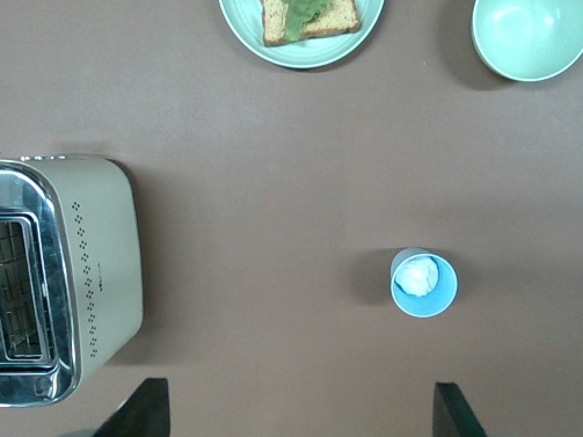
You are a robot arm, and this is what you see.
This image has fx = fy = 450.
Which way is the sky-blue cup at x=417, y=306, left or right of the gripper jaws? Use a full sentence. Aligning the TCP with the sky-blue cup at x=417, y=306 requires a shift to the right.
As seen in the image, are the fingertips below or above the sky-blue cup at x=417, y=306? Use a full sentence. In the image, the fingertips are below the sky-blue cup at x=417, y=306.
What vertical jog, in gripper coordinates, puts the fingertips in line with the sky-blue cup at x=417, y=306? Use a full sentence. In the end effector's frame, the vertical correction needed to align with the sky-blue cup at x=417, y=306 is 5.6 cm down.
